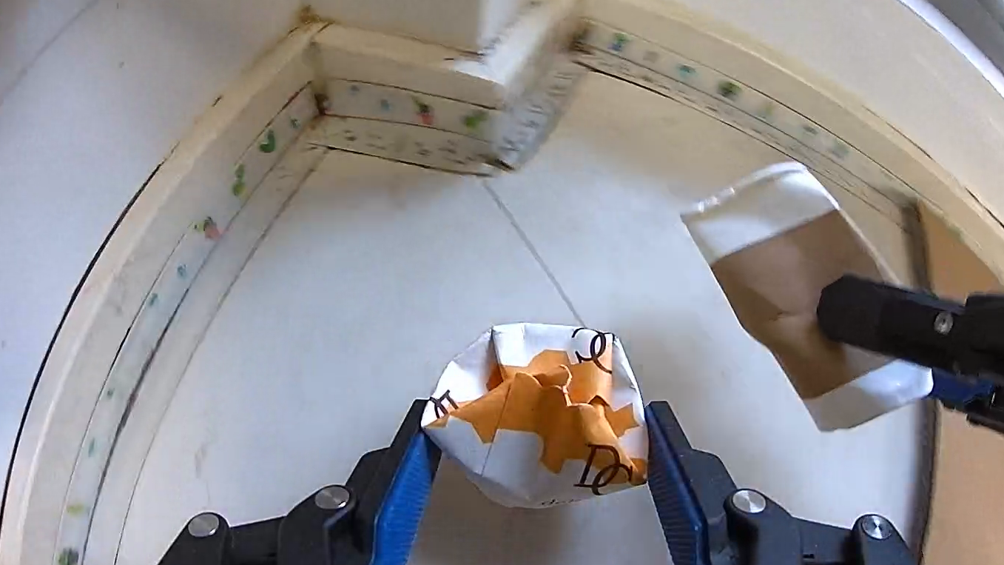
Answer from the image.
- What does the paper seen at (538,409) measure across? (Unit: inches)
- 2.1 in
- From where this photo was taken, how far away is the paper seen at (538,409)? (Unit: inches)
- 4.0 in
